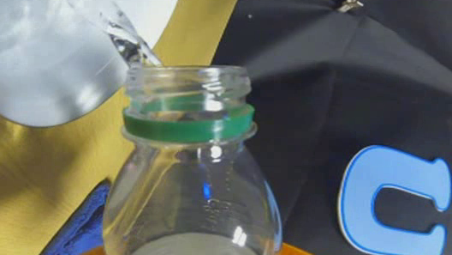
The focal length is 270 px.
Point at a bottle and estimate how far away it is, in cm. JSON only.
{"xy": [193, 237], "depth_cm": 7.7}
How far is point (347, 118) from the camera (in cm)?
52.3
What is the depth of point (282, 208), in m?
0.431
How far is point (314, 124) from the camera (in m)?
0.527
